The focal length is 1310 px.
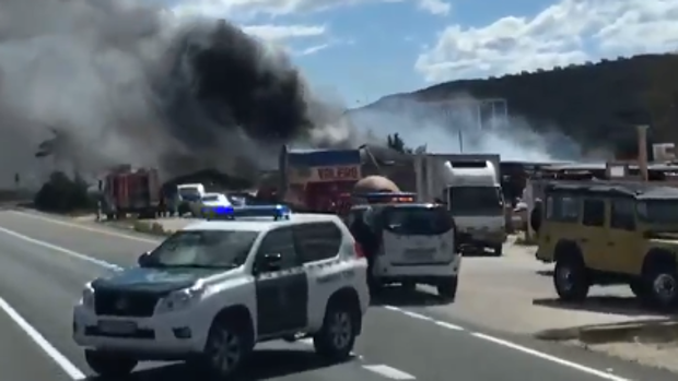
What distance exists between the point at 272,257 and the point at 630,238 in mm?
9600

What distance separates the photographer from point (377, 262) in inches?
934

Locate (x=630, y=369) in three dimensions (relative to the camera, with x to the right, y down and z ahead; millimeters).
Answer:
(3186, 1960, 14336)

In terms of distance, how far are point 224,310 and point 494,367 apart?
321 cm

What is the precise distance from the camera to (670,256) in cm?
2098

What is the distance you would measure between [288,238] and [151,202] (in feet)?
199

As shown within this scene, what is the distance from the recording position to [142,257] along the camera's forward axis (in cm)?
1447

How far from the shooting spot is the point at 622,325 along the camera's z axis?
17578 millimetres

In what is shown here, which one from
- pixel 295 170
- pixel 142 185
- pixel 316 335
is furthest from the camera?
pixel 142 185

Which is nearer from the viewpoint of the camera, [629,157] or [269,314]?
[269,314]

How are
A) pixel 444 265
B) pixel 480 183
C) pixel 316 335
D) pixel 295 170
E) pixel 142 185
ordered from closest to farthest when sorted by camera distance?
pixel 316 335, pixel 444 265, pixel 480 183, pixel 295 170, pixel 142 185

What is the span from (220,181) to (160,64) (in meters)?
7.90

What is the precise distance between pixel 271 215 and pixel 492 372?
125 inches

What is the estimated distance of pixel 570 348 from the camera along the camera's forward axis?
16391 mm

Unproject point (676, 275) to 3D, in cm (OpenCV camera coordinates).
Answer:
(539, 136, 2094)

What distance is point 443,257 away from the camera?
77.9 ft

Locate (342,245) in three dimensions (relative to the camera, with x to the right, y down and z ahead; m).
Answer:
(0.05, 0.65, 15.68)

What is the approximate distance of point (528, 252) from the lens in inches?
1555

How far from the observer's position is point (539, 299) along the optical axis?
23.8 metres

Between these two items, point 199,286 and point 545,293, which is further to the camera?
point 545,293

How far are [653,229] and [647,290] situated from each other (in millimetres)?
1037

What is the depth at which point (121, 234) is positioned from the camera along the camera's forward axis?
54906 mm
